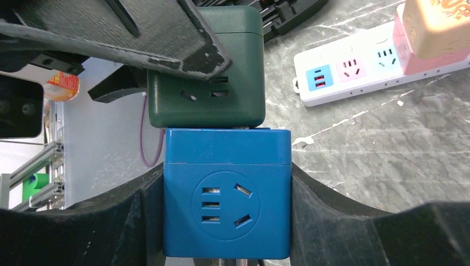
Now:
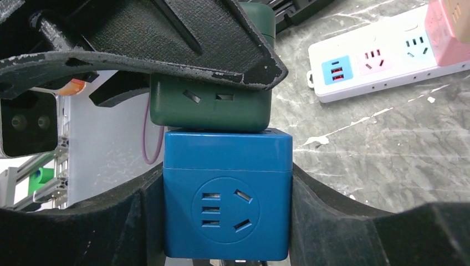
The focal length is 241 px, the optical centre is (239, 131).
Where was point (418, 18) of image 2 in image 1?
[387, 32]
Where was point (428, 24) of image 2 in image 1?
[395, 38]
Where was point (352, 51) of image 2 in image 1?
[332, 60]
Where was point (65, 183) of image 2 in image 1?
[61, 188]
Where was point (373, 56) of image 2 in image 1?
[350, 65]
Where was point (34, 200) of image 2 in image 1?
[30, 206]
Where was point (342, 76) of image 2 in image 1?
[324, 83]
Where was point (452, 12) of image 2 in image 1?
[409, 33]
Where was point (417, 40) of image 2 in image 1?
[386, 52]
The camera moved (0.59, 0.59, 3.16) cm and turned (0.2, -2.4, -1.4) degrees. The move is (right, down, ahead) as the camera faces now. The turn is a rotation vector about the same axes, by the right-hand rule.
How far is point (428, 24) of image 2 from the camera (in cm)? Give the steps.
Match in image 1: (395, 38)
Lens distortion: small
Corrected for the turn = (395, 38) rotated by (-0.2, 2.4, 1.4) degrees = (412, 40)
Shift in x = 412 − 428 = -16 px
Pixels from centre = 412 − 239 = 173 px
Depth = (focal length × move right − pixels from centre × move ahead) ÷ shift = (241 × 0.59 − 173 × 3.16) ÷ (-16) = (142.19 − 546.68) ÷ (-16) = -404.49 ÷ (-16) = 25.3 cm
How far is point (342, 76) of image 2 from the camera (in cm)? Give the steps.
Match in image 1: (324, 83)
Lens distortion: small
Corrected for the turn = (324, 83) rotated by (-0.2, 2.4, 1.4) degrees = (337, 85)
Shift in y = 85 − 76 = 9 px, too small to triangulate
Estimated depth ≈ 29.7 cm
